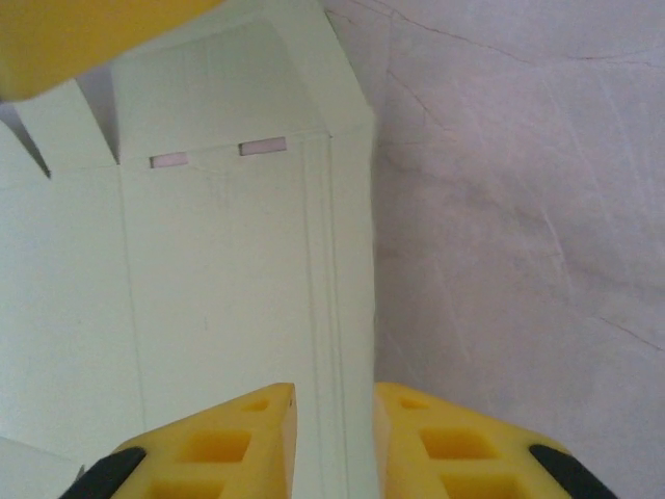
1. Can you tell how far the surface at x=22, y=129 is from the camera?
approximately 19.8 centimetres
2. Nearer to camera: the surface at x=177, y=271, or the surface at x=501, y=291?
the surface at x=501, y=291
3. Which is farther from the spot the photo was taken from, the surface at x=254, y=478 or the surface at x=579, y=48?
the surface at x=579, y=48
